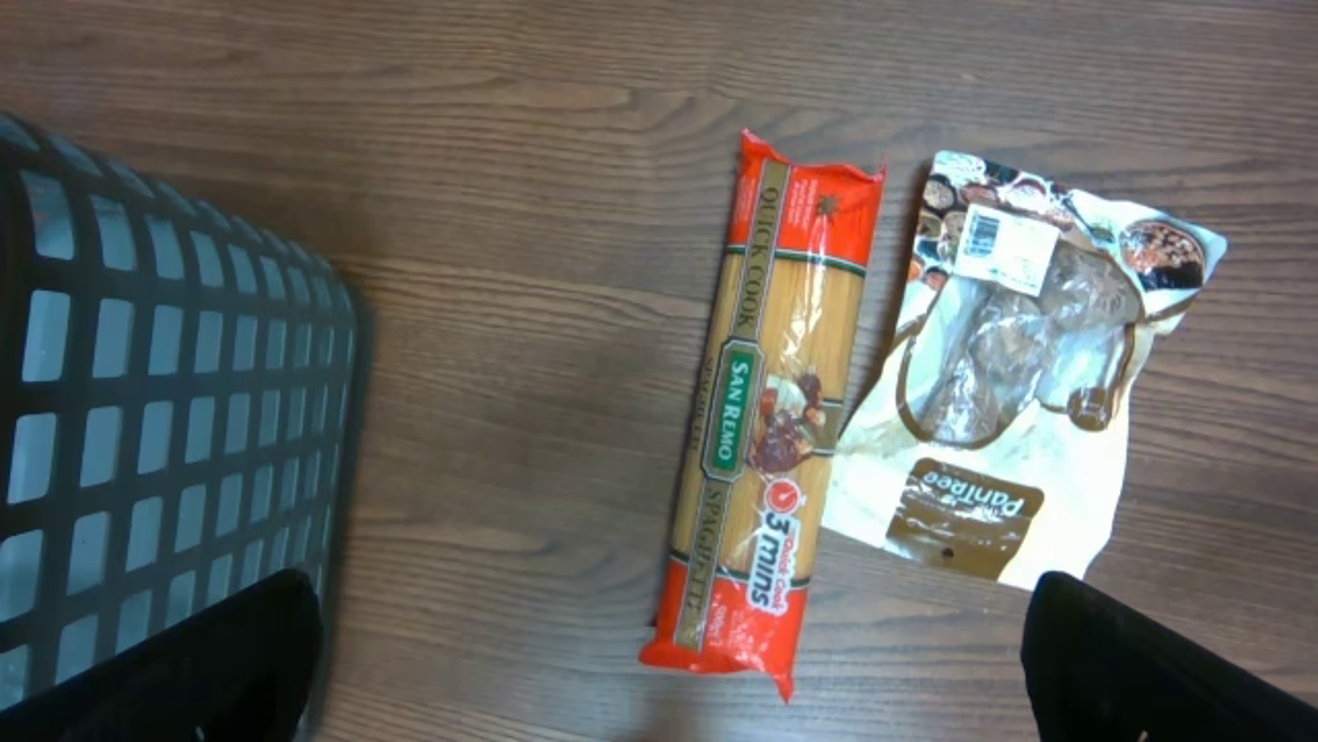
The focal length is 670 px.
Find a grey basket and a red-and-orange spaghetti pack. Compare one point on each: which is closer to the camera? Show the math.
Grey basket: pixel (180, 339), depth ≈ 24.7 cm
Red-and-orange spaghetti pack: pixel (767, 419), depth ≈ 37.1 cm
Depths: 24.7 < 37.1
Closer: grey basket
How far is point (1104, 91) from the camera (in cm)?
38.4
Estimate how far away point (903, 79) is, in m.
0.397
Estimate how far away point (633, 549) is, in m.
0.419
